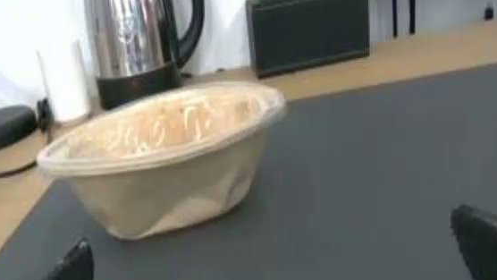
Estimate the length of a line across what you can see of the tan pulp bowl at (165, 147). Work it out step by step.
True size ~ 12.3 cm
Edges: (151, 97), (187, 225)
Size in pixels = sqrt((187 - 151)**2 + (225 - 97)**2) = 133 px
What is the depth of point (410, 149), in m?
0.412
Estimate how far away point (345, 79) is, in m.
0.641
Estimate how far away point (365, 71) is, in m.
0.659
